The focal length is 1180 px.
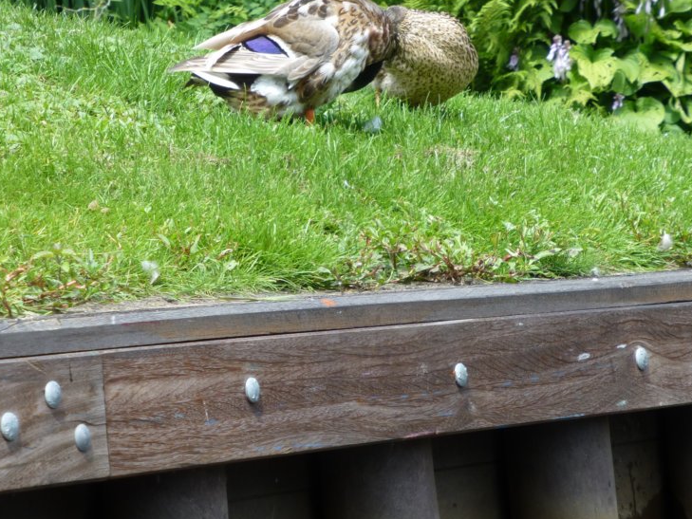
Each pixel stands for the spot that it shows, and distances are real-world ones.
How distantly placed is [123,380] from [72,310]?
332 mm

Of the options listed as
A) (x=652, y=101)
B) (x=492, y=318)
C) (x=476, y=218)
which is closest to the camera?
(x=492, y=318)

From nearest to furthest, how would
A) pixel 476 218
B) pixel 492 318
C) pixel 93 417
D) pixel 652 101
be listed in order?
1. pixel 93 417
2. pixel 492 318
3. pixel 476 218
4. pixel 652 101

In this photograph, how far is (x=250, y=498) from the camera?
347 centimetres

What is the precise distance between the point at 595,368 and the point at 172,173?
1.65 m

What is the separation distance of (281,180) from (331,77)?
1054 mm

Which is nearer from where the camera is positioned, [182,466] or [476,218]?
[182,466]

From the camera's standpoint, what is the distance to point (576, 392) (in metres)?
3.59

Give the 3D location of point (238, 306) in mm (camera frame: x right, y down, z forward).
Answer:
(-286, 126, 3142)

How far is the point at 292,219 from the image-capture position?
3.87m

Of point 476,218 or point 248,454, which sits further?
point 476,218

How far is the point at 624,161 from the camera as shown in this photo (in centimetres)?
544

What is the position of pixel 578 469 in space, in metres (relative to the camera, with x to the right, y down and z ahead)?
(0.75, 0.67, 3.80)

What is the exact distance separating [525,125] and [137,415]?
3.84 metres

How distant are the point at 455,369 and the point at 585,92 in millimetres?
4598

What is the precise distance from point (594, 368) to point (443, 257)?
0.59 meters

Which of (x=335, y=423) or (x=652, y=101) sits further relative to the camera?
(x=652, y=101)

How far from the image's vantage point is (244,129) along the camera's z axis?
198 inches

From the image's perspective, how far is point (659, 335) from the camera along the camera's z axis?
3743 millimetres

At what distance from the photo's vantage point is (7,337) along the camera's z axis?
2.68 meters

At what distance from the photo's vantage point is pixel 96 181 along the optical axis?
407 cm

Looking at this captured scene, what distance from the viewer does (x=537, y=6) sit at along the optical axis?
7.84 m

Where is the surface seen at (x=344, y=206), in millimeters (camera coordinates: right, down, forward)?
(-7, -189, 4176)
